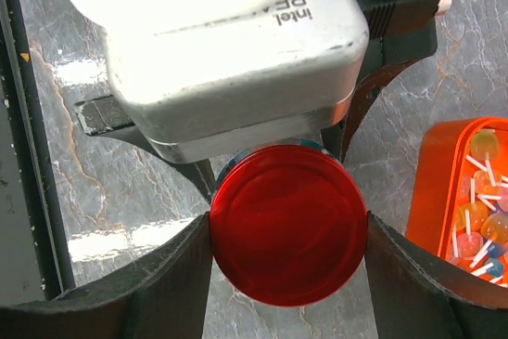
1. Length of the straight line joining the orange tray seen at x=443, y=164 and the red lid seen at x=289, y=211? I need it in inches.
5.8in.
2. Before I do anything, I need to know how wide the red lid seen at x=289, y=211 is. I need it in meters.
0.060m.
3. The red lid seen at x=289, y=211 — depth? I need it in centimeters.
13.9cm.
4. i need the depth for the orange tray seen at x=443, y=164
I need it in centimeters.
24.3cm.
